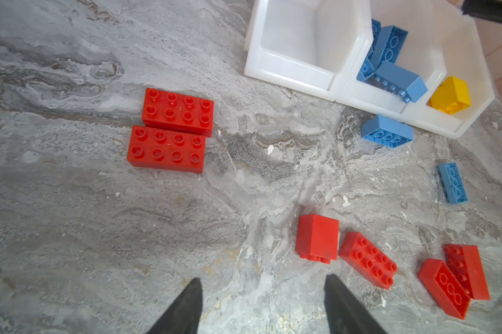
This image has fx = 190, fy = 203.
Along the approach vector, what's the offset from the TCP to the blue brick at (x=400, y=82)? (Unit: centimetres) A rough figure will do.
Roughly 21 centimetres.
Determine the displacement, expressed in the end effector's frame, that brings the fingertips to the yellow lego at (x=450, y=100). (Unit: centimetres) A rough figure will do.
It's 28 centimetres to the right, 5 centimetres up and 23 centimetres forward.
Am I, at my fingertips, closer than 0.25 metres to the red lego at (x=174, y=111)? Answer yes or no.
Yes
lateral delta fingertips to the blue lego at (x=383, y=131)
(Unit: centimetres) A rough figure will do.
About 17 centimetres to the right.
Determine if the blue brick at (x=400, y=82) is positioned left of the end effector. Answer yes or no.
No
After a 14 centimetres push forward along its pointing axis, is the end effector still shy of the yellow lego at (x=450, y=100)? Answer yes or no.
Yes
